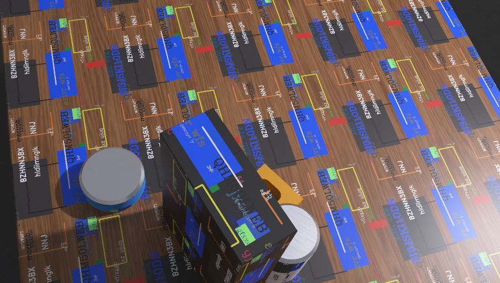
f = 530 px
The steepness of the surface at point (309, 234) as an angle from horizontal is 0°.
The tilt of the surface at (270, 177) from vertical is 89°.
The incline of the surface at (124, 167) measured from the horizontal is 0°.
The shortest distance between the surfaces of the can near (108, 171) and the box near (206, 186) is 4.1 cm.
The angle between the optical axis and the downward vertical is 29°.
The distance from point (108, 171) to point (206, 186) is 25.7 cm.
